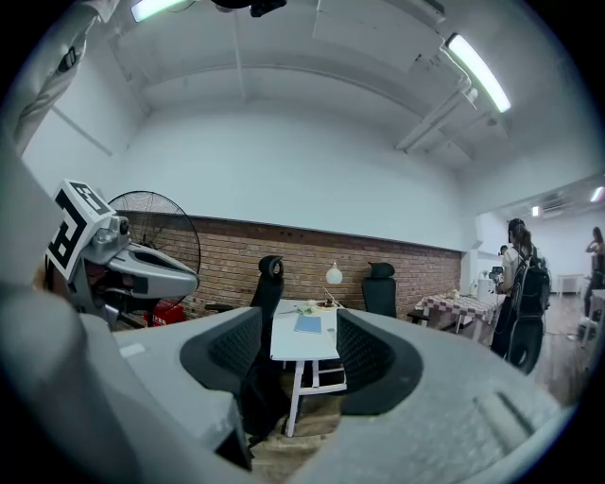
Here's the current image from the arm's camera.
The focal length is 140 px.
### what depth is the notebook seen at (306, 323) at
79.7 centimetres

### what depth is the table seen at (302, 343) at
59.1 centimetres

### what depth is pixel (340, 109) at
145.9 centimetres

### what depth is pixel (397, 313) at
144.3 centimetres

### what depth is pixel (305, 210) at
129.1 centimetres

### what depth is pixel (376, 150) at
150.7 centimetres

